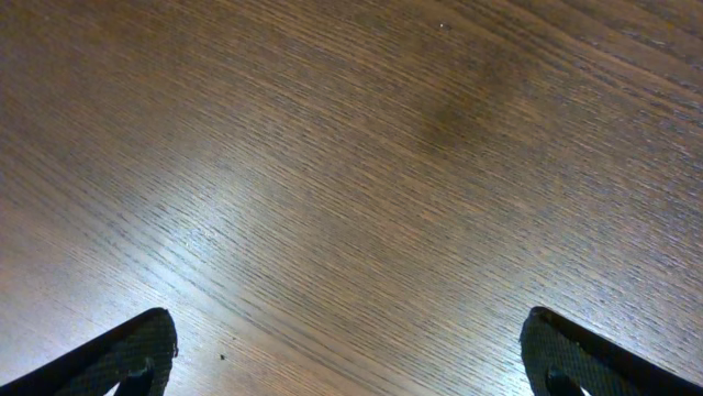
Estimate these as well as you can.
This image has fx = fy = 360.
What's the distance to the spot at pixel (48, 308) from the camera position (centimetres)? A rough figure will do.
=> 23
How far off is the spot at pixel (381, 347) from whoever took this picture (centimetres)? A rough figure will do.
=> 17
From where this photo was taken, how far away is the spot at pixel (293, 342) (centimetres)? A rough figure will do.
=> 18
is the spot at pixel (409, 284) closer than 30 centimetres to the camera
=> yes
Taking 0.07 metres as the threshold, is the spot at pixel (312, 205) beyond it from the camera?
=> yes
